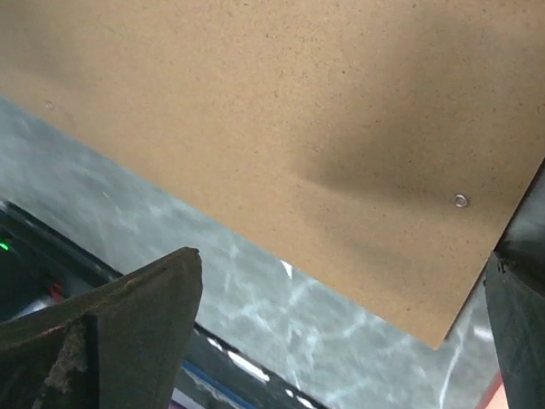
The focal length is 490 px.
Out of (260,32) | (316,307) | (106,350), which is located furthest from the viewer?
(316,307)

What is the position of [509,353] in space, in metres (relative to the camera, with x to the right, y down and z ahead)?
(0.059, 0.037, 0.113)

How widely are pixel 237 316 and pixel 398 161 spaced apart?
169 millimetres

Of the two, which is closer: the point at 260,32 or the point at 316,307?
the point at 260,32

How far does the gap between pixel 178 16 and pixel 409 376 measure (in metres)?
0.172

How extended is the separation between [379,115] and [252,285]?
0.136 metres

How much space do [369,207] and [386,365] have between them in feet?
0.307

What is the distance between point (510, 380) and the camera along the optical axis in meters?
0.112

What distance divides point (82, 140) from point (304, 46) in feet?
0.534

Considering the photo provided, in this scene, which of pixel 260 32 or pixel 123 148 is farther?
pixel 123 148

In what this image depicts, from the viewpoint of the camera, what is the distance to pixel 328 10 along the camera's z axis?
127 mm

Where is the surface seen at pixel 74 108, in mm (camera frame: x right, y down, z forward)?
(-93, -46, 249)

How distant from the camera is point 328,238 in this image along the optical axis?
18.5cm

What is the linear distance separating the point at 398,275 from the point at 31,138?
0.764 ft

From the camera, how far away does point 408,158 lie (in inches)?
5.46

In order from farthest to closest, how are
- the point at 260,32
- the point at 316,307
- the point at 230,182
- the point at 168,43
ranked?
the point at 316,307
the point at 230,182
the point at 168,43
the point at 260,32

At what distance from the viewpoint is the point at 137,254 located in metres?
0.314

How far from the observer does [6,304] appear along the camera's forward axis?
1.289 feet

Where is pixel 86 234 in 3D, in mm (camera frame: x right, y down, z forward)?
(-120, 19, 346)

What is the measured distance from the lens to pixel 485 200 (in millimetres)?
130

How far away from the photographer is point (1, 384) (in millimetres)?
74

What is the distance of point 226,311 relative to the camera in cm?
28.7
